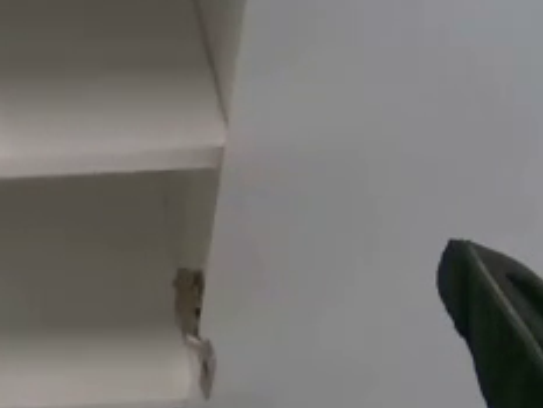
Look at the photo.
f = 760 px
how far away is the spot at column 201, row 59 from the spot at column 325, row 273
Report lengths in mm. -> 221
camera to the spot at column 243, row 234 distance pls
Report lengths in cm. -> 49.1
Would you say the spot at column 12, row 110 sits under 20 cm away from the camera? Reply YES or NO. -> NO
